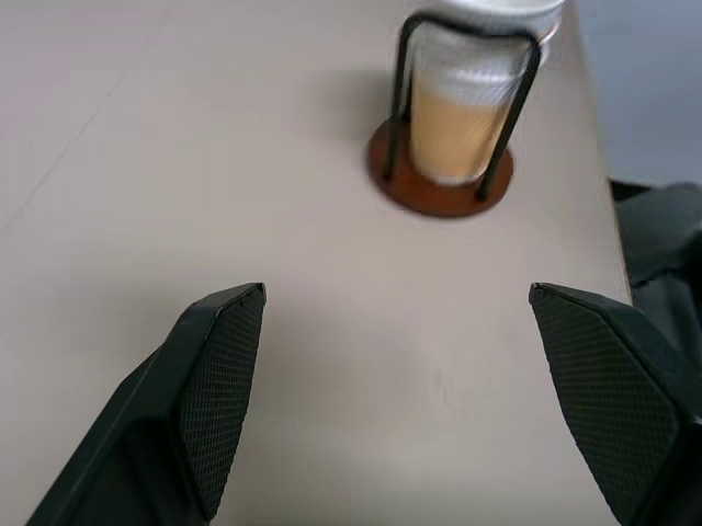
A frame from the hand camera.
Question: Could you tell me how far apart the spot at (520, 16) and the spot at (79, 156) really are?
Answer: roughly 12.2 inches

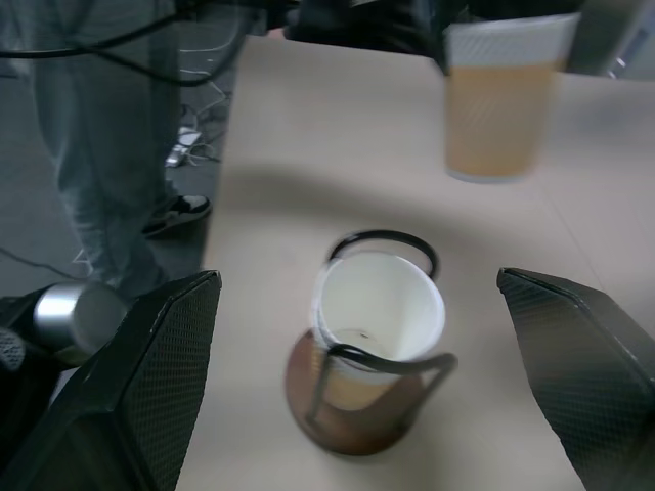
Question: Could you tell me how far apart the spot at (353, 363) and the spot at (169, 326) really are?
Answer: roughly 5.7 inches

